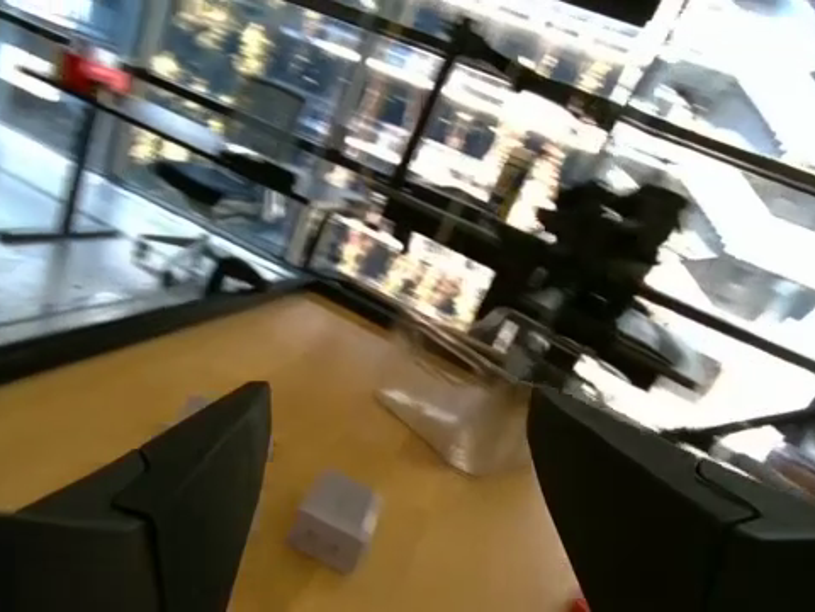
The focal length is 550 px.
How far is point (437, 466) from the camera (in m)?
0.502
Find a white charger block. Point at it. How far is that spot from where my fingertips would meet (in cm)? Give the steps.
Where the fingertips would meet: pixel (397, 407), depth ~ 11.0 cm
White charger block: pixel (331, 532), depth ~ 33.4 cm
Ahead = object depth - fingertip depth = 33.4 - 11.0 = 22.4 cm
Right of the fingertips ~ -1.9 cm
Down from the fingertips ~ 11.6 cm
Distance = sqrt(ahead**2 + right**2 + down**2) = sqrt(22.4**2 + (-1.9)**2 + 11.6**2) = 25.3 cm
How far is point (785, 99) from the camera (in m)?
2.833
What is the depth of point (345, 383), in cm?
58.6
